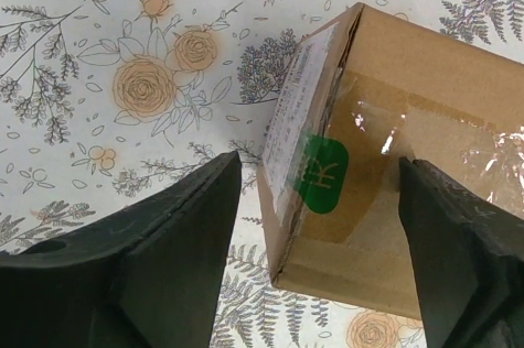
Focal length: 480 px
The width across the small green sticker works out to 0.013 m.
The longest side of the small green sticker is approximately 0.023 m.
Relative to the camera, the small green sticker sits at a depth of 0.147 m.
